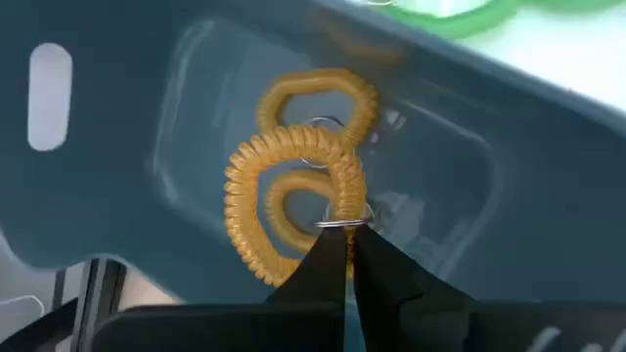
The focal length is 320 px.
front-most of pixel (175, 22), pixel (488, 194) - Pixel (488, 194)
range to the teal bin at pixel (118, 197) - 0.171 meters
distance camera to the orange spring keychain at pixel (294, 209) - 0.169 meters
depth at pixel (99, 69) - 0.142 meters
pixel (360, 152)-pixel (333, 298) closer to camera - Pixel (333, 298)
